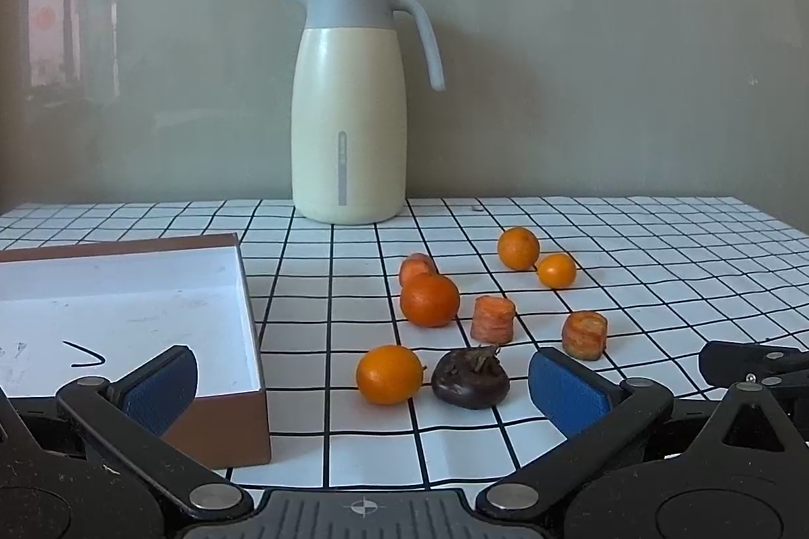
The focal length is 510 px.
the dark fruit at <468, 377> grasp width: 4 centimeters.
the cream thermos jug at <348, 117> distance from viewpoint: 53 centimeters.
